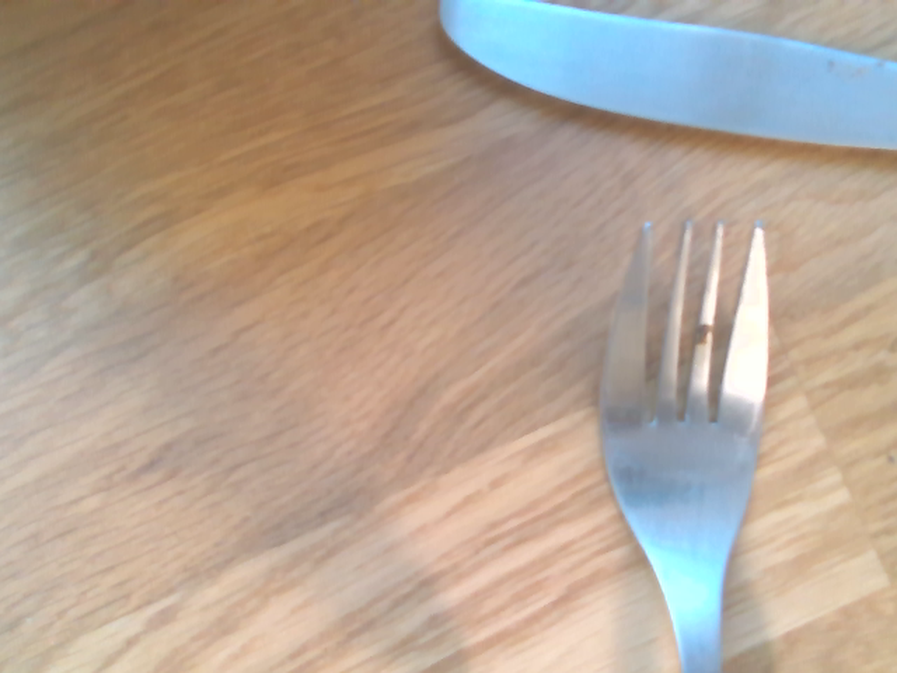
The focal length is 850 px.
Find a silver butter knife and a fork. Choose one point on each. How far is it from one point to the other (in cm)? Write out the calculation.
Silver butter knife: at (662, 70), depth: about 15.6 cm
Fork: at (680, 473), depth: about 15.3 cm
Difference across the image: about 7.3 cm
Depth difference = 15.6 - 15.3 = 0.3 cm
Straight-line distance = sqrt(difference across the image^2 + depth difference^2) = sqrt(7.3^2 + 0.3^2) = 7.3 cm
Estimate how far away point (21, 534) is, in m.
0.156
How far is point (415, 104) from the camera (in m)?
0.160
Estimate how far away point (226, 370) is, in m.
0.157
